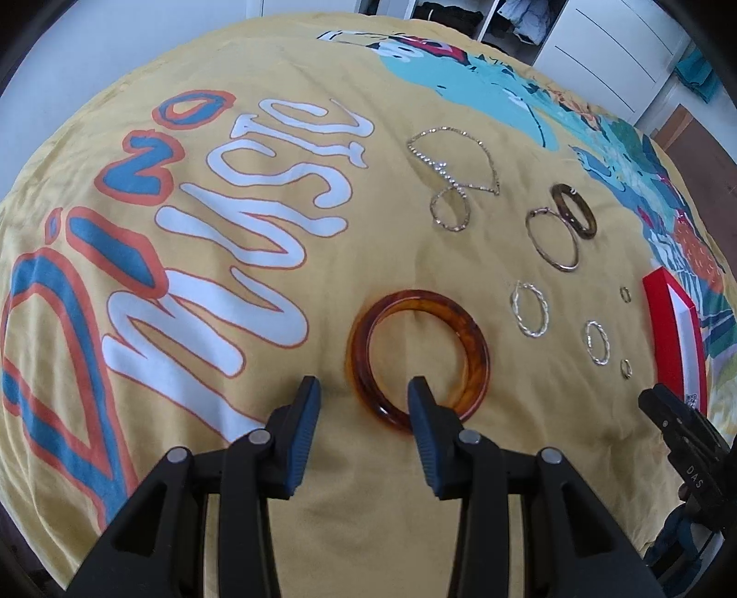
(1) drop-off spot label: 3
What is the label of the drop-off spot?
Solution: The drop-off spot is labeled 3.
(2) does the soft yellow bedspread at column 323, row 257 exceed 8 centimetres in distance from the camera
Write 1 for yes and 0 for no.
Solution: 1
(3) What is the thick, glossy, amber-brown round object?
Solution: A bangle
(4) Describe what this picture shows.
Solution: Several bangles, hoops, small rings and a silvery chain are laid out on a yellow printed bedspread, with a red and white box at the right and black gripper fingers in the foreground.
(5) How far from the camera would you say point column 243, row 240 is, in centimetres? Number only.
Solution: 14.1
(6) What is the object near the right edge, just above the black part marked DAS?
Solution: It is a red box with a white inside.
